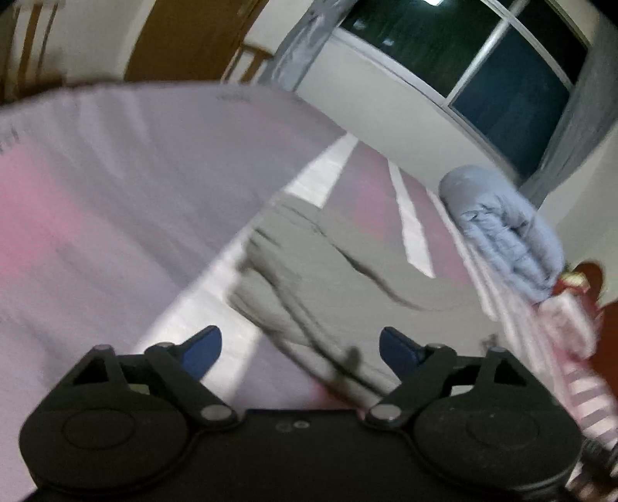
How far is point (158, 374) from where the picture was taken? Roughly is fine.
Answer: 3 inches
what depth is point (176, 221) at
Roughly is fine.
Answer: 8 inches
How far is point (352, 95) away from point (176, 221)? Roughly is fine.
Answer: 62 inches
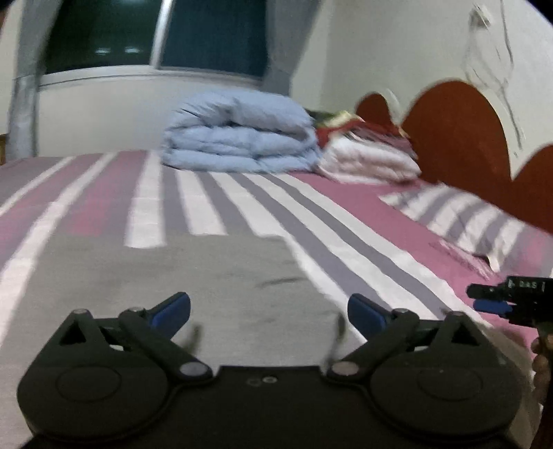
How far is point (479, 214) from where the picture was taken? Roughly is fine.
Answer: 22 inches
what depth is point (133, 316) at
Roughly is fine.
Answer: 3 inches
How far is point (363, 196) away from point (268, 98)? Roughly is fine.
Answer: 17 inches
